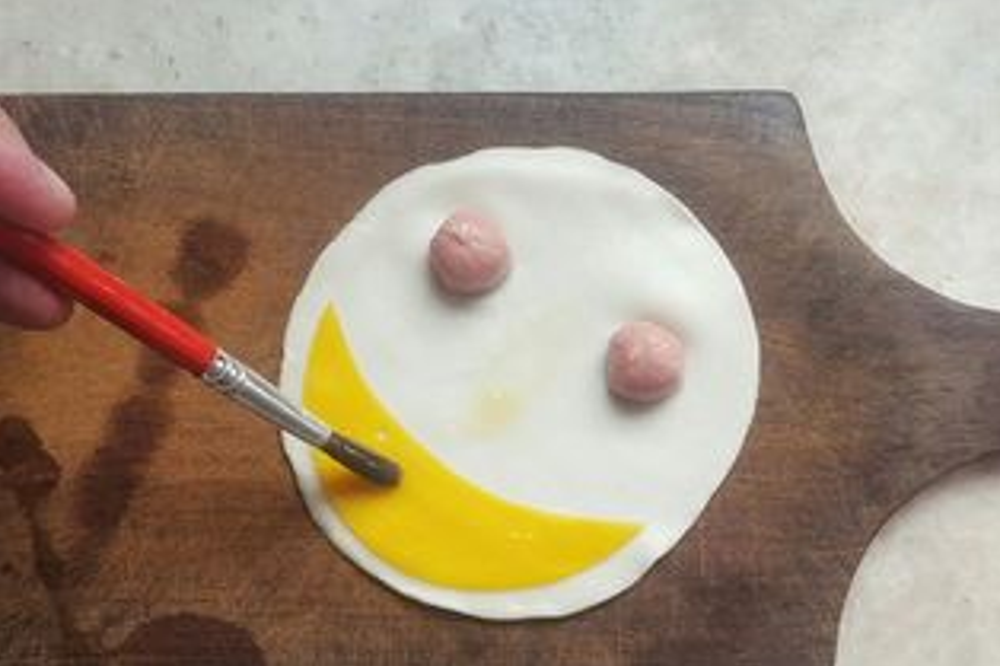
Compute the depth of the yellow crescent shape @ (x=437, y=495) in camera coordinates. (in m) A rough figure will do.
0.45

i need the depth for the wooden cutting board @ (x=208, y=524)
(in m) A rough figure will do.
0.45

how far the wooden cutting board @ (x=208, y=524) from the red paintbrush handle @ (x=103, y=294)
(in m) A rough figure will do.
0.06

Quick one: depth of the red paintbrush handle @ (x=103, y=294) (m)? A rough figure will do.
0.41

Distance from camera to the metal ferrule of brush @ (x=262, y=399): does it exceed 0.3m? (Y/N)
Y

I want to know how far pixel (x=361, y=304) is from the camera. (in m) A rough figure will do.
0.46

